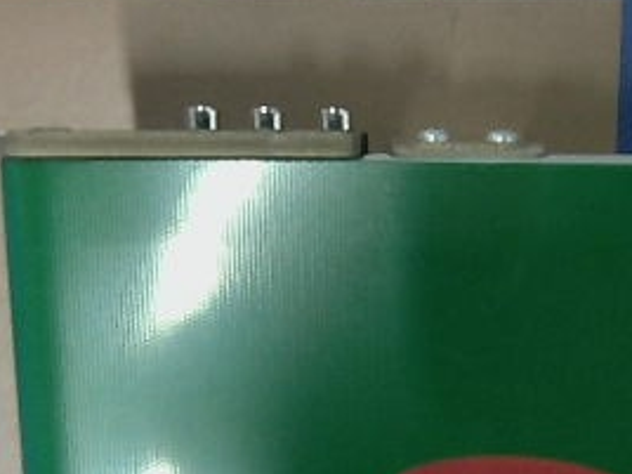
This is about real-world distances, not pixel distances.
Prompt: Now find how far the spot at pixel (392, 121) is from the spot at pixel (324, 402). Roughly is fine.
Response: Somewhere around 4 in.

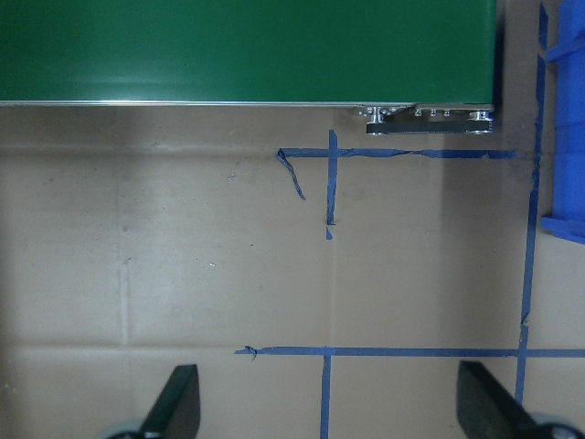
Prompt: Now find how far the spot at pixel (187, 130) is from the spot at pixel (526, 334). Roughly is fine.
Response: Somewhere around 19 in.

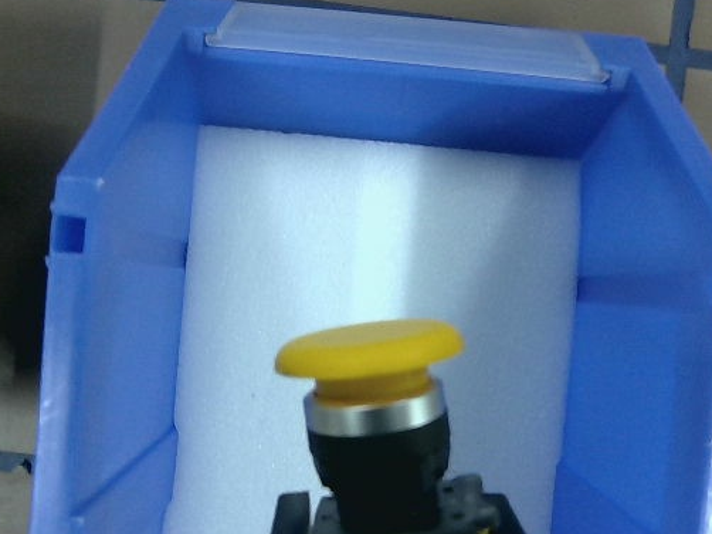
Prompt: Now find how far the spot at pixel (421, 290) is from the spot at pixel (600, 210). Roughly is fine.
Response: Somewhere around 3 in.

